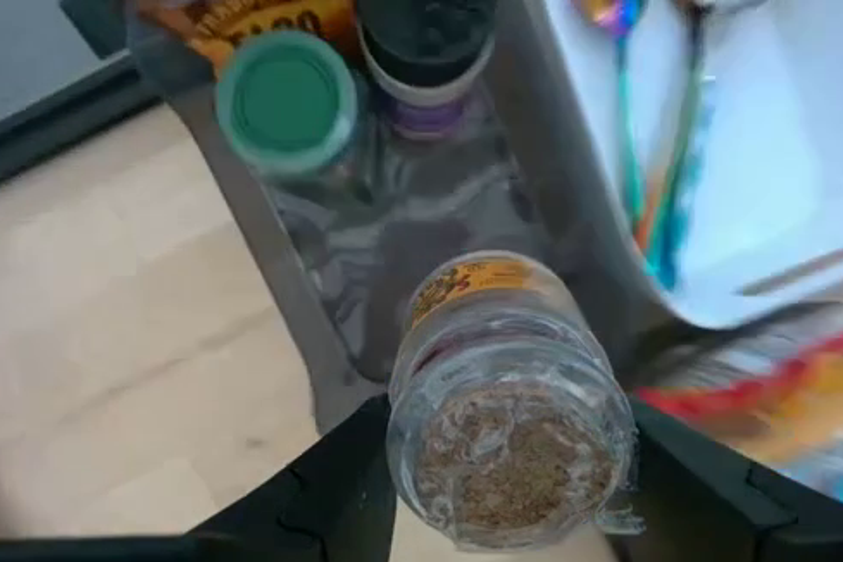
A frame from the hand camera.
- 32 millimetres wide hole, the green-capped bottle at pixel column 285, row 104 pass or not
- no
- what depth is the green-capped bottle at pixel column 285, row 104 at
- 177 millimetres
